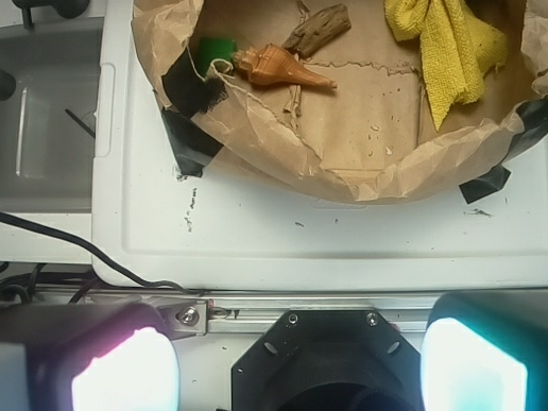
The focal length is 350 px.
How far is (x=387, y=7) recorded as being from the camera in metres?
0.283

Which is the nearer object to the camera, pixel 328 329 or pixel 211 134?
pixel 211 134

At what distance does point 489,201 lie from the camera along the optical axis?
279 mm

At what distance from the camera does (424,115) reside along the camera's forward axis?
27.8 centimetres

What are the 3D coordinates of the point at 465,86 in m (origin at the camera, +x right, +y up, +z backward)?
(0.146, 0.091, -0.257)

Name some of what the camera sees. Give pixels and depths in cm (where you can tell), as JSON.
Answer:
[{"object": "black cable", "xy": [35, 226]}, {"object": "white plastic lid", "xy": [321, 240], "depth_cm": 28.4}, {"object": "grey bin", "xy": [26, 134], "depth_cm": 38.6}]

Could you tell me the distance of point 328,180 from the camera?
0.163 m

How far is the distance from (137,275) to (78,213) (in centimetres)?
8.5

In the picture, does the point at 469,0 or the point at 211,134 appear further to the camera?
the point at 469,0

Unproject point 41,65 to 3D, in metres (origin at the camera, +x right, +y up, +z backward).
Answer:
(-0.258, 0.155, -0.374)

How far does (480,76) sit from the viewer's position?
10.07 inches

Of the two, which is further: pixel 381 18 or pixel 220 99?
pixel 381 18

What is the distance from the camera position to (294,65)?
0.272 m

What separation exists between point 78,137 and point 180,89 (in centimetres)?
27.0

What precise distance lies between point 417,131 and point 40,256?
13.74 inches

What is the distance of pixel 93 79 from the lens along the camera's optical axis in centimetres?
37.7

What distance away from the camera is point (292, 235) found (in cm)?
28.5

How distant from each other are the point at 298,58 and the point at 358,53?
0.167 feet
